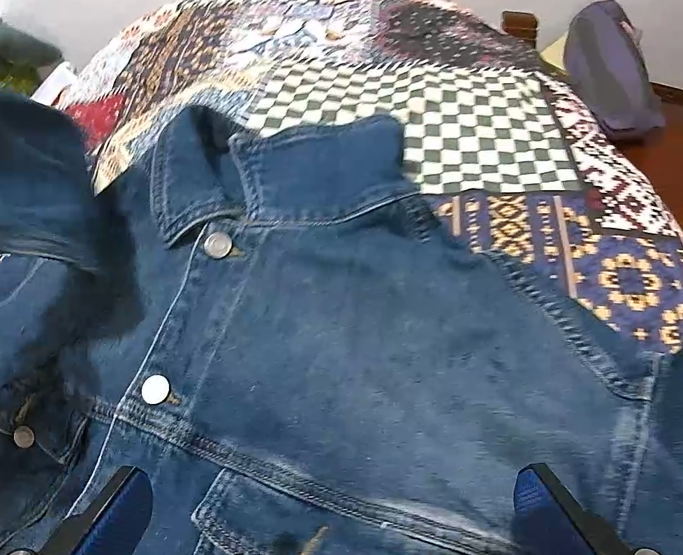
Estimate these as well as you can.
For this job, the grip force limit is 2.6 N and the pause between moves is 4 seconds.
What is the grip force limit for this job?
The grip force limit is 2.6 N.

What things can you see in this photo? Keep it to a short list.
Denim jacket, patchwork bedspread, gripper fingers, purplish-grey object, floor

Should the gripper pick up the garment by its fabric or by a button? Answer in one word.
Fabric

Depth to the spot at pixel (368, 472), please. Reply in plain English.
Along the camera's viewing axis, the spot at pixel (368, 472) is 7.4 in out.

Which sits in front relative to the camera, the patchwork bedspread at pixel (466, 101) or the blue denim jacket at pixel (327, 317)? Reply in plain English.
Of the patchwork bedspread at pixel (466, 101) and the blue denim jacket at pixel (327, 317), the shallower in depth is the blue denim jacket.

The patchwork bedspread at pixel (466, 101) to the purple bag at pixel (613, 66), how far? Reply in plain English.
Taking depth into account, the patchwork bedspread at pixel (466, 101) and the purple bag at pixel (613, 66) are 43.6 in apart.

Estimate depth: the spot at pixel (398, 47). Reply in plain English.
Looking through the camera, the spot at pixel (398, 47) is about 17.3 in away.

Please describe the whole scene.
A blue denim jacket with metal buttons is spread out on a bed covered with a patchwork of patterned fabrics. Two dark gripper fingers with blue parts reach in from the bottom of the view. In the background there is a purplish-grey object near a reddish-brown floor.

